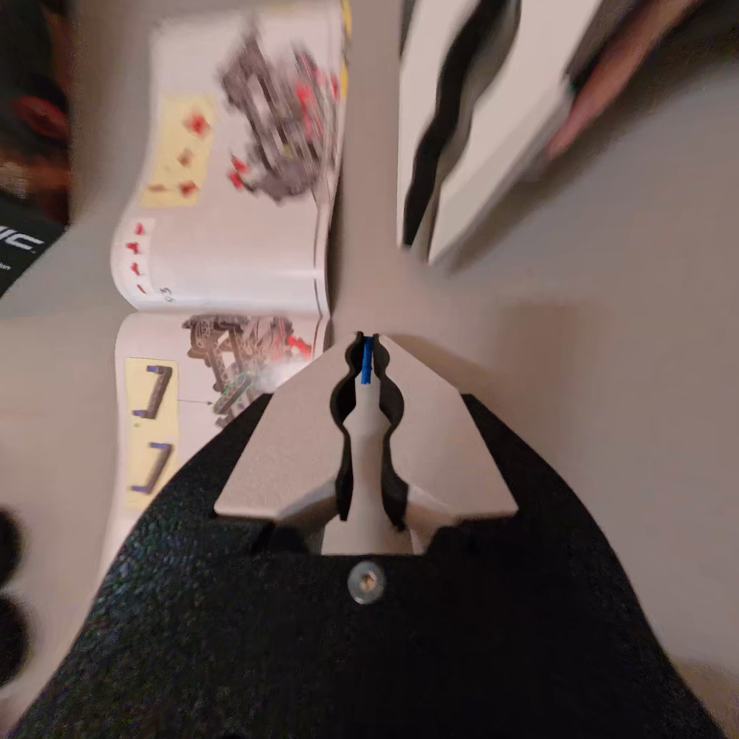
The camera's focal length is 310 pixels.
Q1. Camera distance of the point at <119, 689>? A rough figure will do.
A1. Roughly 4 centimeters

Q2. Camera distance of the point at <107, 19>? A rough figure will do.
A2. Roughly 21 centimeters

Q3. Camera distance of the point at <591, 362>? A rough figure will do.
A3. Roughly 16 centimeters

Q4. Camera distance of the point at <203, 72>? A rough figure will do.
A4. Roughly 20 centimeters

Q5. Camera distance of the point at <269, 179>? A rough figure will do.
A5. Roughly 19 centimeters

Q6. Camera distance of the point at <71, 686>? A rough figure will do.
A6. Roughly 4 centimeters

